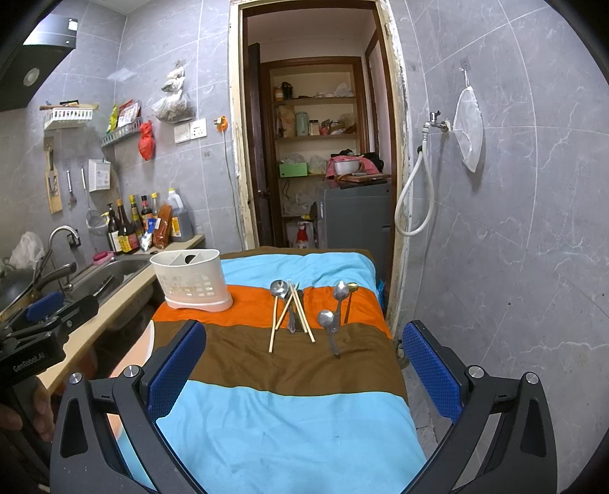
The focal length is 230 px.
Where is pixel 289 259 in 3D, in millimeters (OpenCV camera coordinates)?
(-37, 16, 681)

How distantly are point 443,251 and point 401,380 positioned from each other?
70.6 cm

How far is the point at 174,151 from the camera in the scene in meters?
0.91

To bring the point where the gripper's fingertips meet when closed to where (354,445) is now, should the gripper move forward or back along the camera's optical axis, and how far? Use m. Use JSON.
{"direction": "forward", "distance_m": 0.076}

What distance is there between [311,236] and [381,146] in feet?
3.33

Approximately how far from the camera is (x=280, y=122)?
1960 mm

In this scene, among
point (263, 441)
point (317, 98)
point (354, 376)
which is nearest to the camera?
point (263, 441)

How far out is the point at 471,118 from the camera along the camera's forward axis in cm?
45.1

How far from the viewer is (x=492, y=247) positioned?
0.51 metres

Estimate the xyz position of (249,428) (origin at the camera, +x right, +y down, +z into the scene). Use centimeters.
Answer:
(-6.7, 22.3, 23.2)

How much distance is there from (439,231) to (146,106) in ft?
4.98

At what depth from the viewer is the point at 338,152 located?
2117 millimetres

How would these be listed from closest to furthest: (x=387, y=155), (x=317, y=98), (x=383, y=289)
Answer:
(x=383, y=289), (x=387, y=155), (x=317, y=98)

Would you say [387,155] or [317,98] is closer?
[387,155]

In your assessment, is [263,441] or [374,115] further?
[374,115]

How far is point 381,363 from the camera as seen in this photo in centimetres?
33.2

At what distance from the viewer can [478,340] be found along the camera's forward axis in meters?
0.56

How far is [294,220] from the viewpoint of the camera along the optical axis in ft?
7.59

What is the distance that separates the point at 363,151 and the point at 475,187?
1589 millimetres

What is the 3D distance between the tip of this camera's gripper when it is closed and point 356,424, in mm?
219

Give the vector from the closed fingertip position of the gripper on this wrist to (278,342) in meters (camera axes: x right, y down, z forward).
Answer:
(-0.042, 0.120, 0.261)

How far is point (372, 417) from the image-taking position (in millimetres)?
240

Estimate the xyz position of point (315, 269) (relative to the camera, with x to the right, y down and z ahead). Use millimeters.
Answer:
(36, 43, 628)

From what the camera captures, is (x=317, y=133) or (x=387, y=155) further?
(x=317, y=133)

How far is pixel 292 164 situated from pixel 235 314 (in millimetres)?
1798

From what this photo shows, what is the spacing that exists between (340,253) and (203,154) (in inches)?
29.77

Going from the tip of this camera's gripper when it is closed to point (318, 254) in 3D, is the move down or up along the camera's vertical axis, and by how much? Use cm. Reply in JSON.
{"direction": "up", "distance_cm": 3.5}
